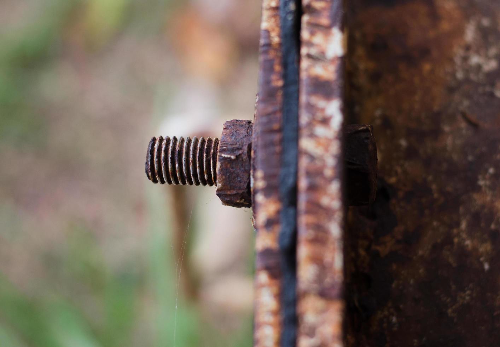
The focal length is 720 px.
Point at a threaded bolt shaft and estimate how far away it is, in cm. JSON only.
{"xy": [182, 160], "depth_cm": 19.1}
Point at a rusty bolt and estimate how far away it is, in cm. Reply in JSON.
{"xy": [237, 164], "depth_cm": 16.4}
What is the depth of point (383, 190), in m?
0.192
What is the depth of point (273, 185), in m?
0.135
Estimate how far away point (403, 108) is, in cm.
19.9
